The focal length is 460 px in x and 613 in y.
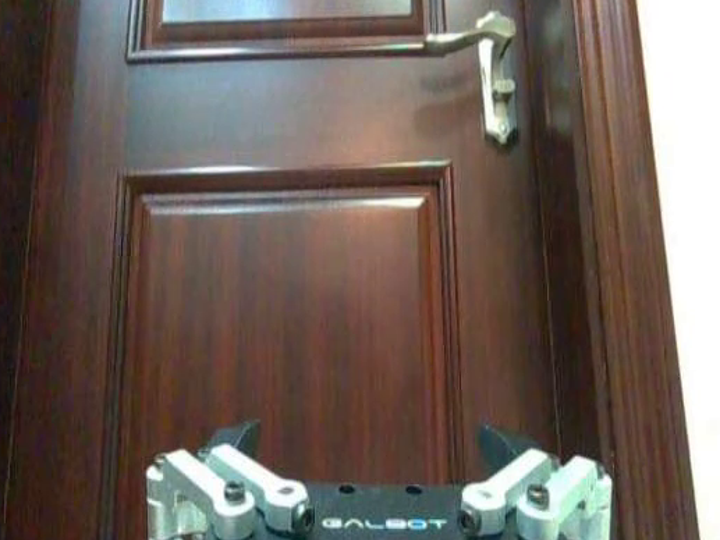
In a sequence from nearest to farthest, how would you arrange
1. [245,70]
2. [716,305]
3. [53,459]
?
1. [716,305]
2. [53,459]
3. [245,70]

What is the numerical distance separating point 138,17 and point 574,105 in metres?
0.562

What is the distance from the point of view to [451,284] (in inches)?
22.07

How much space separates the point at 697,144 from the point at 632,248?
0.415 feet

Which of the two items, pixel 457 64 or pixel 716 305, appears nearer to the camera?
pixel 716 305

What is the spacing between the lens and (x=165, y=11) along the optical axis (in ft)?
2.014

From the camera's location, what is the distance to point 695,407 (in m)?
0.457

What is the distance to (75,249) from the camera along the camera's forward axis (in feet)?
1.821

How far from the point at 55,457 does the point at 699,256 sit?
733 millimetres

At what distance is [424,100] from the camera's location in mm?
598

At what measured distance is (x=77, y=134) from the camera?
1.903 ft

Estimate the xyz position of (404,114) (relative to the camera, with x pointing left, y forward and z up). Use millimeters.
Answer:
(-57, 594, 152)

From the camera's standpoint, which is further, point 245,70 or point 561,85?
point 245,70

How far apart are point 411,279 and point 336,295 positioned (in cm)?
9.4

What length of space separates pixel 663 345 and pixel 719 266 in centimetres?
10.1

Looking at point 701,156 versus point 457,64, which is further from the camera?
point 457,64

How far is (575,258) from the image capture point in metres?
0.490

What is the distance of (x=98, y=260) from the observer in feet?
1.818

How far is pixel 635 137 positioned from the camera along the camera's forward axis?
477 mm

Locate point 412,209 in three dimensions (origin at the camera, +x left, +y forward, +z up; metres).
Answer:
(-0.066, 0.575, 0.057)

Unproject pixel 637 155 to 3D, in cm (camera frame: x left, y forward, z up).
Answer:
(-28.5, 47.4, 8.9)

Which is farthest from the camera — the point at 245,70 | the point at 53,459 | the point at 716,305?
the point at 245,70

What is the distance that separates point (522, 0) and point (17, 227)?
0.685 metres
